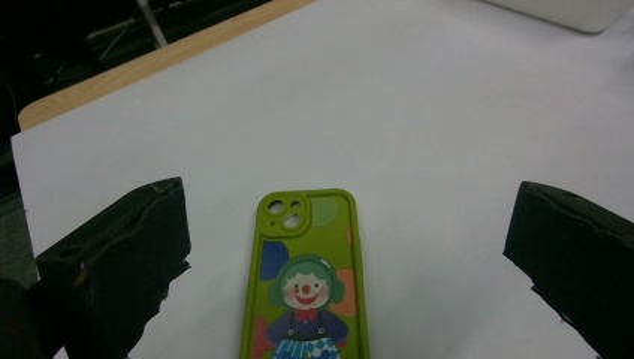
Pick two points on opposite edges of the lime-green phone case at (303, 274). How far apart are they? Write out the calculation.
Actual span: about 7.4 cm
Edges: (250, 274), (362, 274)
Span in pixels = 362 - 250 = 112 px
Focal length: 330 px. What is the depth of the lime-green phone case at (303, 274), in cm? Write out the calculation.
Distance = focal length * actual span / span in pixels = 330 * 7.4 / 112 = 21.8 cm
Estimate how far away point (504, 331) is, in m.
0.193
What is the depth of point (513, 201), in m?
0.247
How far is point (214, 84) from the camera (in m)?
0.375
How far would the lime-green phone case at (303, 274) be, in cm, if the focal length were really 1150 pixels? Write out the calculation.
Distance = focal length * actual span / span in pixels = 1150 * 7.4 / 112 = 76.0 cm
